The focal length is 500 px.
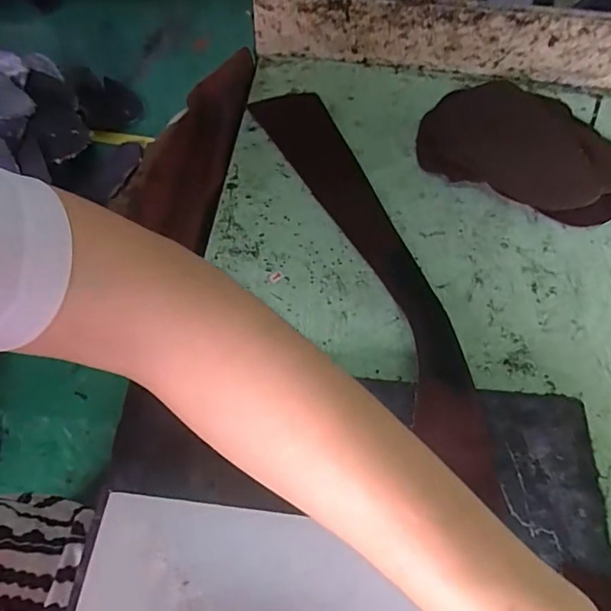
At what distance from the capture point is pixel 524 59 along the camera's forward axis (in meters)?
0.526

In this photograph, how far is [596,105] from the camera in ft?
1.735

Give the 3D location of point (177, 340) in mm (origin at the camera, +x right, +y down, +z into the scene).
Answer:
(-51, 14, 198)

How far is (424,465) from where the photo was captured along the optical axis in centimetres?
19.8

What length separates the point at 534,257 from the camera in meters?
0.426

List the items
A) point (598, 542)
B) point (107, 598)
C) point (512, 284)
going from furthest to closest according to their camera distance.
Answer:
1. point (512, 284)
2. point (598, 542)
3. point (107, 598)

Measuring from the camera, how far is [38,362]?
1104mm

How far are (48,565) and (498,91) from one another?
1.801 ft

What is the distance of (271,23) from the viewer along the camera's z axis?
1.725 feet

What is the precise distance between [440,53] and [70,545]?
56.8cm

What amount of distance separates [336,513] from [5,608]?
300mm

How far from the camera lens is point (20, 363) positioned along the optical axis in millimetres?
1084

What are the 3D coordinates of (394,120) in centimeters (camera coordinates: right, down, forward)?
(9.0, -18.6, 50.3)

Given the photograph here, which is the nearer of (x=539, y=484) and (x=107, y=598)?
(x=107, y=598)

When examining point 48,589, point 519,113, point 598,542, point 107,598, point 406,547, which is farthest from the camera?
point 519,113

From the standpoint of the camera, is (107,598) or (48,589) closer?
(107,598)

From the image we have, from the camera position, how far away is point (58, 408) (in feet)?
3.566

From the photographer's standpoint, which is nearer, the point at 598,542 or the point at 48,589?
the point at 598,542

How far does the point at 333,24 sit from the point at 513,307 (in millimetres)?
343

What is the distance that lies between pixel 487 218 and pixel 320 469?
0.330m

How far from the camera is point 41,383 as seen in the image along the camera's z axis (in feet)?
3.597

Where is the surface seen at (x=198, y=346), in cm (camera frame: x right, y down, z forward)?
(-4.2, 1.6, 19.9)
